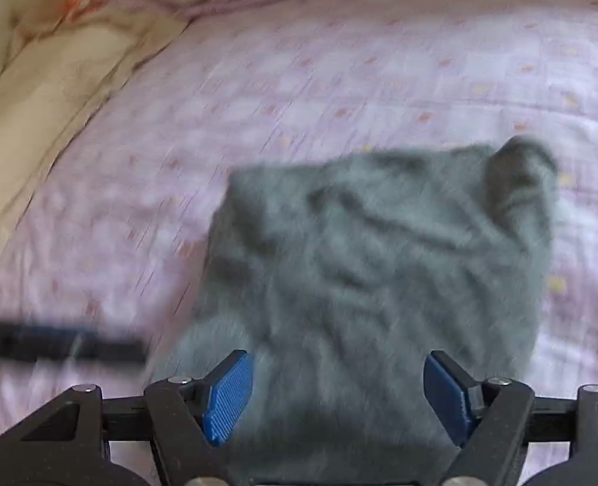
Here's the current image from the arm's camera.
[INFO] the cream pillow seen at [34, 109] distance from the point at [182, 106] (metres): 0.299
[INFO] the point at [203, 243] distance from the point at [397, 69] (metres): 0.256
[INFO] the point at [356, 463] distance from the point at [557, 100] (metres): 0.327
